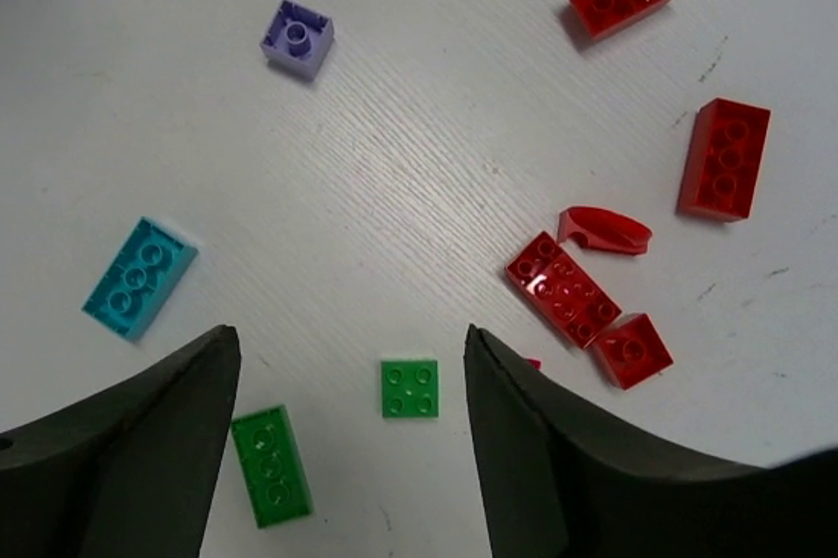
- Compared to the small green brick at <279, 494>, is the small red lego at <730, 134> down or up on screen?
- up
- I need the small red lego at <730, 134> at the small green brick at <279, 494>. Do I move it left or right in the picture?
- left
